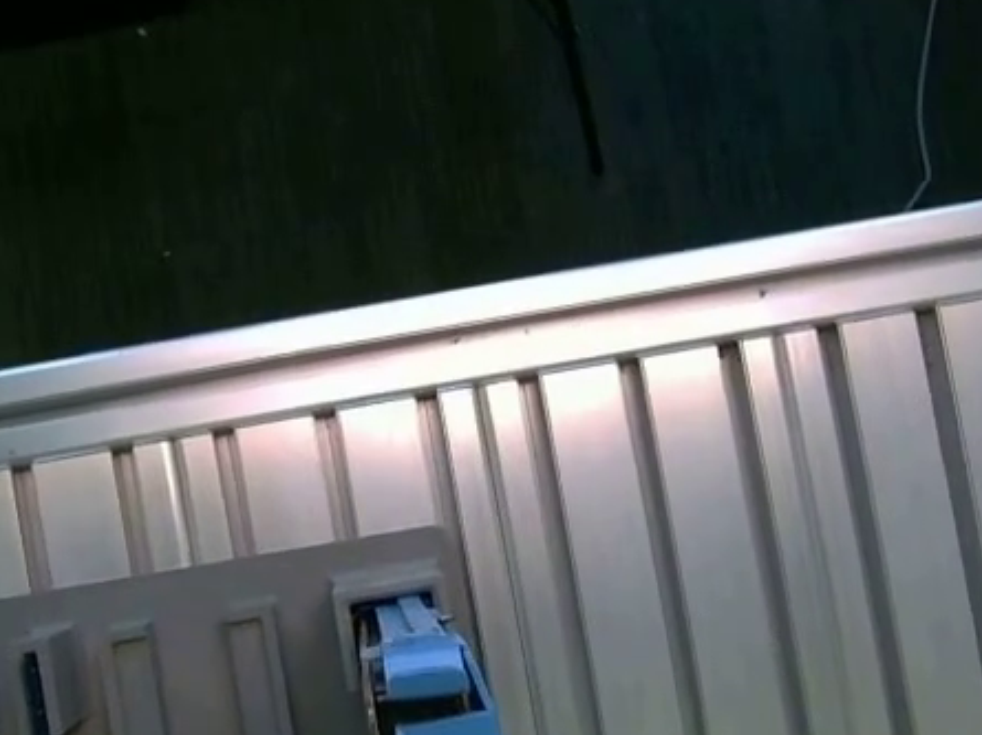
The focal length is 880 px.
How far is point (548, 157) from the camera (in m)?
1.166
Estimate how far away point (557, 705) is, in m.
0.334
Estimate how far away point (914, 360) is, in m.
0.338
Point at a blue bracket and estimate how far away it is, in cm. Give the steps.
Pixel: (438, 696)
Edge pixels: (393, 732), (495, 711)
Size in the image = sqrt((495 - 393)**2 + (732 - 711)**2) = 104 px
Actual size ~ 2.1 cm
Depth = focal length * actual size / size in the image = 880 * 2.1 / 104 = 17.8 cm
